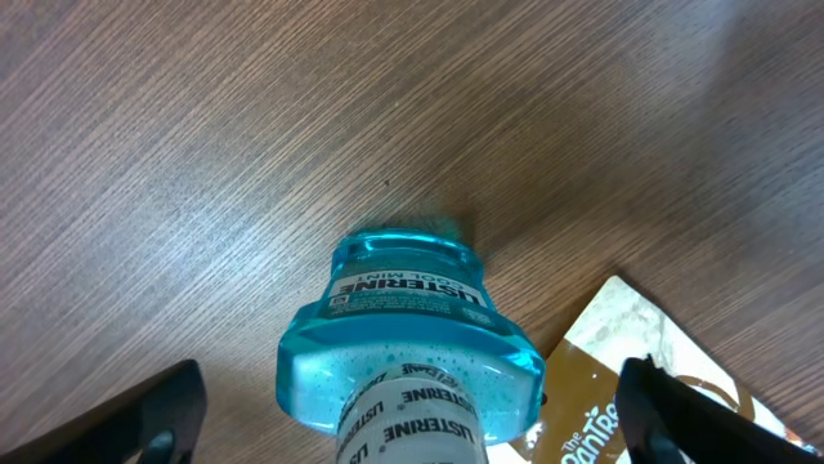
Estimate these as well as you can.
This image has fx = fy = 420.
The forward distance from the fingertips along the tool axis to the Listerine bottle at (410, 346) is 1.2 cm.
